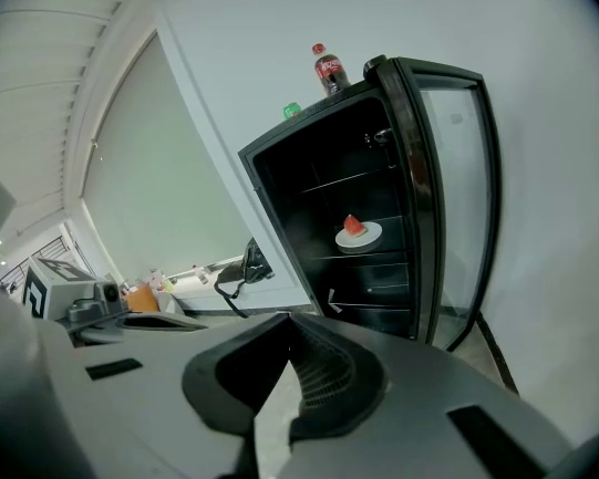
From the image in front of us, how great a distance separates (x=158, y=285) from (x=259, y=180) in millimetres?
2295

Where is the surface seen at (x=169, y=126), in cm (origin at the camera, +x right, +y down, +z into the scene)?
(-94.2, -81.9, 87.5)

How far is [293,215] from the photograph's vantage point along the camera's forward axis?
0.51 meters

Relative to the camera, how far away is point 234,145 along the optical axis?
2.404ft

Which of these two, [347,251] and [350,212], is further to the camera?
[350,212]

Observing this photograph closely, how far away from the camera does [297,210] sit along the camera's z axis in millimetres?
523

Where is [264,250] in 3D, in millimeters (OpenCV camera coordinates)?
(-218, 69, 1016)

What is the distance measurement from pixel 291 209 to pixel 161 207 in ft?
4.94

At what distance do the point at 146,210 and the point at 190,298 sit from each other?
104.6 cm

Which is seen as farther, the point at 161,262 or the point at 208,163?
the point at 161,262

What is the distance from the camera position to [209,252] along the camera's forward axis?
1403 mm

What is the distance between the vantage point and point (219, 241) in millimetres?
1307

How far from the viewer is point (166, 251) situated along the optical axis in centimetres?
158.4

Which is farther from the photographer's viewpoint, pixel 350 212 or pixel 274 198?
pixel 350 212

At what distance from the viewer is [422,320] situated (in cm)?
36.9

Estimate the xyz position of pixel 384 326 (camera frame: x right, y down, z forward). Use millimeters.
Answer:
(448, 460, 781)

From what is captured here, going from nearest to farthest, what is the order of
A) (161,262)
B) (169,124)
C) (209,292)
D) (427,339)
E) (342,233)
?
(427,339), (342,233), (169,124), (209,292), (161,262)

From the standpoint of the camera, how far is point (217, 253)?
1.39 meters

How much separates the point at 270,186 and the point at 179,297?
6.265 feet

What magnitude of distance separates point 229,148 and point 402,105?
0.81m

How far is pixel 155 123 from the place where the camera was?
876 mm

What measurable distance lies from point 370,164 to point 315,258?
39.9 centimetres

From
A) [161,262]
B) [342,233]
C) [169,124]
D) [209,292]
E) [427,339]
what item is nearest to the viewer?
[427,339]
